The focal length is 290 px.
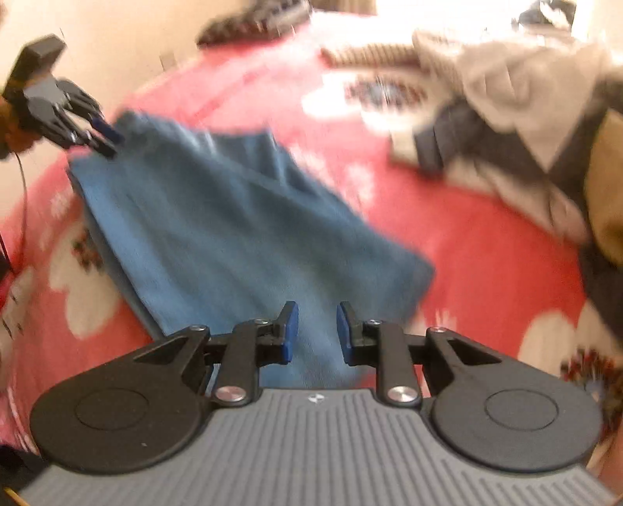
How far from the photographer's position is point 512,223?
10.04 inches

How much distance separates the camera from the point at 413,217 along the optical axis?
268 mm

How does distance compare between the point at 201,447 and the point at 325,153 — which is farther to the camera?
the point at 325,153

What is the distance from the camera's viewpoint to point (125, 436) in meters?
0.040

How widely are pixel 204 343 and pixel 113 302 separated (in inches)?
8.45

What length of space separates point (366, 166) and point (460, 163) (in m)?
0.112

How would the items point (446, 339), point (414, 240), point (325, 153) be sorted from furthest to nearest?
1. point (325, 153)
2. point (414, 240)
3. point (446, 339)

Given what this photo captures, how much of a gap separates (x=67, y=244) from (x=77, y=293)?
0.093 meters

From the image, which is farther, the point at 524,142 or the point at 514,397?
the point at 524,142

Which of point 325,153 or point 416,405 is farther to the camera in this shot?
point 325,153

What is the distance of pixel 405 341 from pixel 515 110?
341 mm

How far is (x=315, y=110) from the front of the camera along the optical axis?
0.417m

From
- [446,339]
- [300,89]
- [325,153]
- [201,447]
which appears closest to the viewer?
[201,447]

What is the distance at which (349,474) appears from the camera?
0.037 meters

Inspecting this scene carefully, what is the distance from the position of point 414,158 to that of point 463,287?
6.43 inches

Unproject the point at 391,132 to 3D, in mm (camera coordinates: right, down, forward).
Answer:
(109, -164, 361)

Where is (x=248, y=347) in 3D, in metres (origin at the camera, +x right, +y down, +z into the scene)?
(-0.019, 0.028, 0.083)

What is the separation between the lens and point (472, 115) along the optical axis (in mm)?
288

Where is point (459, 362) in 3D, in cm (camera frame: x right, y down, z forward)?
(4.0, 3.0, 6.8)

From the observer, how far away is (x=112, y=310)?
226mm

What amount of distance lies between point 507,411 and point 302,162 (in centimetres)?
32.5

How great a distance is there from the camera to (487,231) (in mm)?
251

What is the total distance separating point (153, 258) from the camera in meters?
0.237
